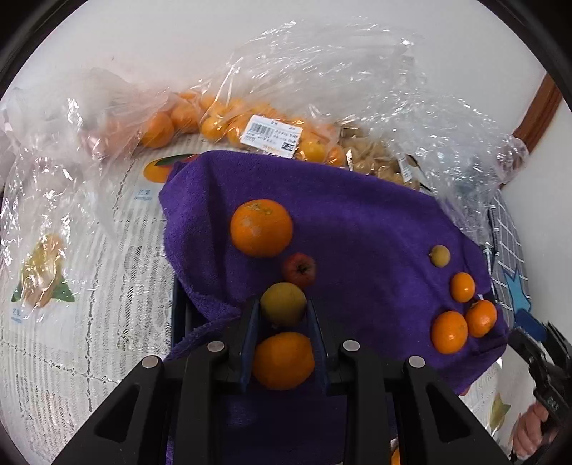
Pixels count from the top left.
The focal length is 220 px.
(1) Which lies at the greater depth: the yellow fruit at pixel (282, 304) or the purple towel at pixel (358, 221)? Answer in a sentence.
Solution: Depth comparison of the yellow fruit at pixel (282, 304) and the purple towel at pixel (358, 221): the farther is the purple towel.
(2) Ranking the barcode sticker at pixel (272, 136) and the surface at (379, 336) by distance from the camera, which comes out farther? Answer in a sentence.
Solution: Of the pair the barcode sticker at pixel (272, 136) and the surface at (379, 336), the one farther out is the barcode sticker at pixel (272, 136).
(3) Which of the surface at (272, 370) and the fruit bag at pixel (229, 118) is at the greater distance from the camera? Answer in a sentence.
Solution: Between the fruit bag at pixel (229, 118) and the surface at (272, 370), the one that lies farther from the camera is the fruit bag at pixel (229, 118).
